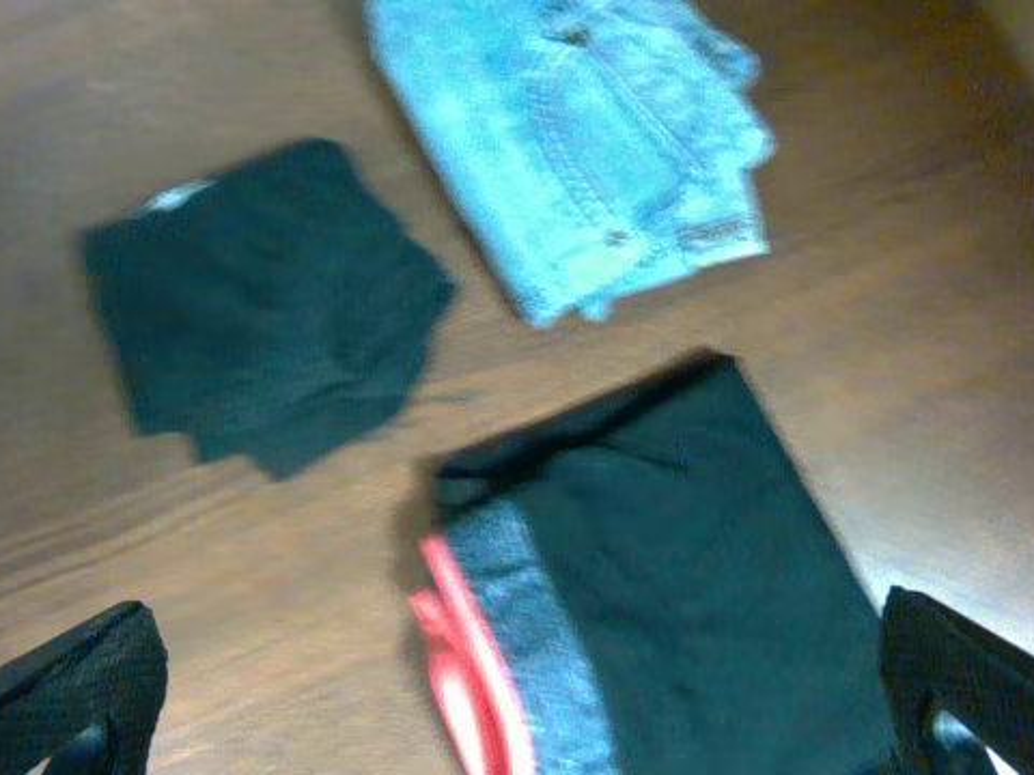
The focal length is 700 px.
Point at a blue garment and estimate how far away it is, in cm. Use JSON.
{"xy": [597, 141], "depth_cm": 35.4}
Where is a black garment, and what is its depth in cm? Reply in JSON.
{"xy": [272, 293], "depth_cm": 34.4}
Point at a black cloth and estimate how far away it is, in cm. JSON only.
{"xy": [688, 550], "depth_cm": 33.5}
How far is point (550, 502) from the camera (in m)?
0.325
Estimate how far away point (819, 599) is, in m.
0.333
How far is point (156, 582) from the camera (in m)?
0.349
